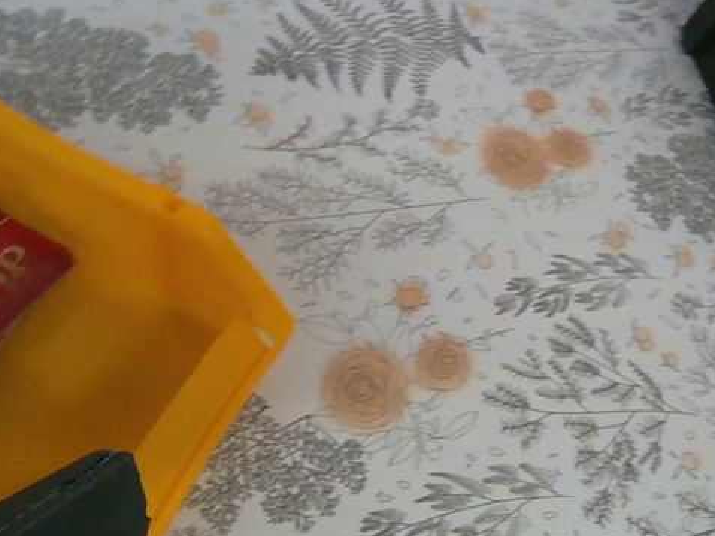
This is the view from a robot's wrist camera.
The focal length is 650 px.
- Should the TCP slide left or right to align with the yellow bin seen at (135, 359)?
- Left
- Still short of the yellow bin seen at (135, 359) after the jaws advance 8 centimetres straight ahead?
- Yes
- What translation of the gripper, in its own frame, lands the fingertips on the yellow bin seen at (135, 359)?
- Left by 13.3 centimetres, down by 8.7 centimetres and forward by 15.9 centimetres
